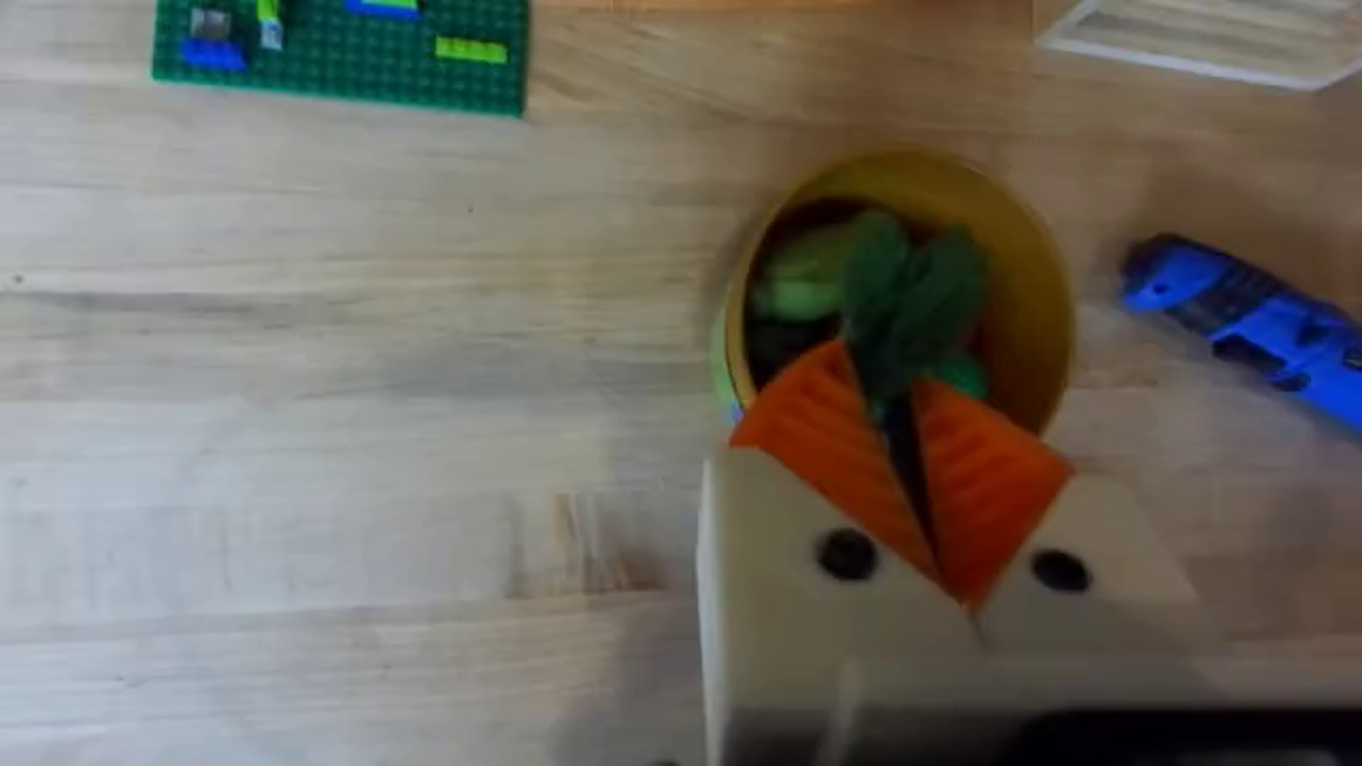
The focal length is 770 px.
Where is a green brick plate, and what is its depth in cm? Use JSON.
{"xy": [341, 50], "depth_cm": 37.7}
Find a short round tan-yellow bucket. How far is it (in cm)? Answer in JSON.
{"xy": [1018, 254], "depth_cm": 32.7}
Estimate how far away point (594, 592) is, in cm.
36.2
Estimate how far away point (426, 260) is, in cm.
37.4
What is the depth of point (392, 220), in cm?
37.4
